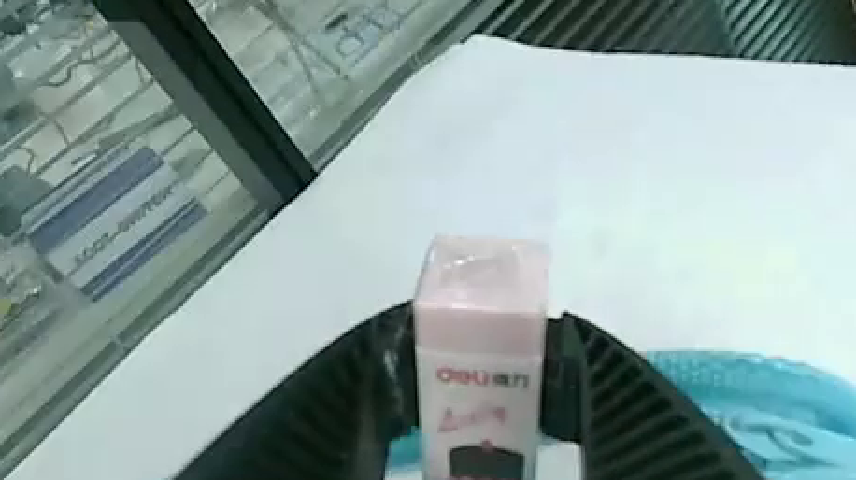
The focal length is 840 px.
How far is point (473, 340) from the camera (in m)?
0.128
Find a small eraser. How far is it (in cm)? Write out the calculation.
Position in the image: (483, 385)
Edges: (417, 402), (538, 407)
Size in the image = √((538 − 417)² + (407 − 402)²) = 121 px
Actual size ≈ 1.9 cm
Distance from the camera = focal length × actual size / size in the image = 840 × 1.9 / 121 = 13.2 cm
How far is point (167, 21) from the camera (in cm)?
54.5
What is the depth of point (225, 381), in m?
0.480
